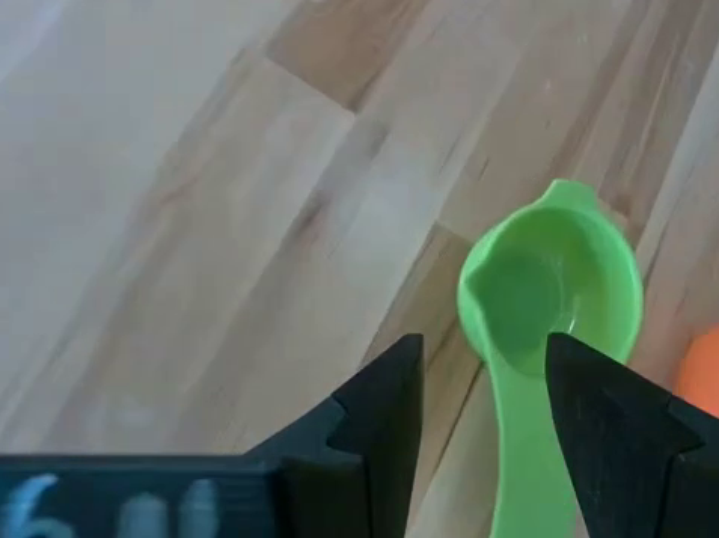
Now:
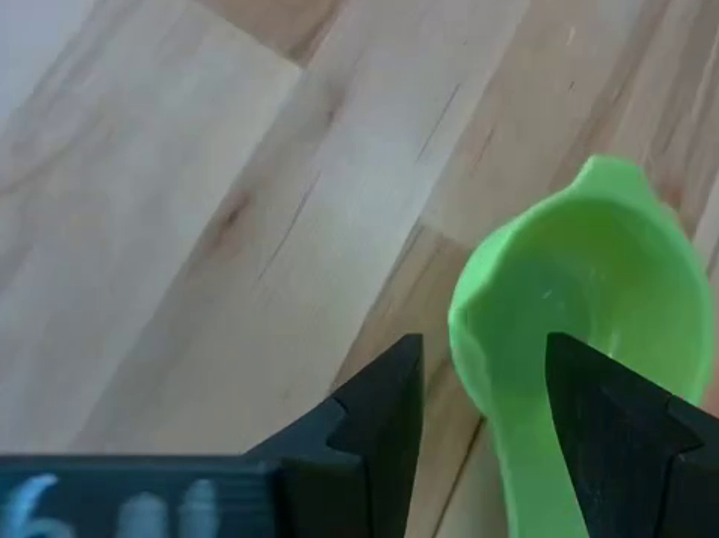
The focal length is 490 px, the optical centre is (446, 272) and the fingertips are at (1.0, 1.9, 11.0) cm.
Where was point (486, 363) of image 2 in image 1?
[485, 322]
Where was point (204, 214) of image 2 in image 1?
[288, 219]
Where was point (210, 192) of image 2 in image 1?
[292, 203]
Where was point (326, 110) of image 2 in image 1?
[372, 146]
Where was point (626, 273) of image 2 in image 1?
[581, 262]
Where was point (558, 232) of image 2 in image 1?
[532, 232]
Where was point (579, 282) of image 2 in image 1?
[550, 268]
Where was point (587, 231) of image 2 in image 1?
[554, 231]
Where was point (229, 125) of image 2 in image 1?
[307, 156]
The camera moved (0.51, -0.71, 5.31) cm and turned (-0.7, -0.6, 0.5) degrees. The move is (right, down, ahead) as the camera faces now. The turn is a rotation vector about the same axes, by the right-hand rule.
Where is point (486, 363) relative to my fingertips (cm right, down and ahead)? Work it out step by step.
In image 1: (485, 322)
Lens distortion: small
Without the rotation = (485, 322) rotated by (0.7, 0.6, -0.5) degrees = (491, 316)
Shift in y = 316 − 363 = -47 px
Pixels from centre = 316 − 272 = 44 px
Depth = (focal length × move down − pixels from centre × move ahead) / shift = (490 × (-0.71) − 44 × 5.31) / (-47) = (-347.9 − 233.64) / (-47) = -581.54 / (-47) = 12.4 cm
Right of the camera = (x − centre x) × depth / focal length = (486 − 446) × 12.4 / 490 = 1.0 cm
Down from the camera = (y − centre y) × depth / focal length = (363 − 272) × 12.4 / 490 = 2.3 cm
Offset = (right, down, depth) − fingertips = (1.0, 2.3, 12.4) − (1.0, 1.9, 11.0) = (0.0, 0.4, 1.4) cm
Between the fingers? maybe
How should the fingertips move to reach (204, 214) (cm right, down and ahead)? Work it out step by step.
In image 1: (288, 219)
Lens distortion: small
Without the rotation = (288, 219) rotated by (0.7, 0.6, -0.5) degrees = (293, 214)
Shift in x = 293 − 204 = 89 px
Pixels from centre = 293 − 446 = -153 px
Depth = (focal length × move right − pixels from centre × move ahead) / shift = (490 × 0.51 − (-153) × 5.31) / 89 = (249.9 − (-812.43)) / 89 = 1062.33 / 89 = 11.9 cm
Right of the camera = (x − centre x) × depth / focal length = (204 − 446) × 11.9 / 490 = -5.9 cm
Down from the camera = (y − centre y) × depth / focal length = (214 − 272) × 11.9 / 490 = -1.4 cm
Offset = (right, down, depth) − fingertips = (-5.9, -1.4, 11.9) − (1.0, 1.9, 11.0) = (-6.9, -3.3, 0.9) cm
Between the fingers? no
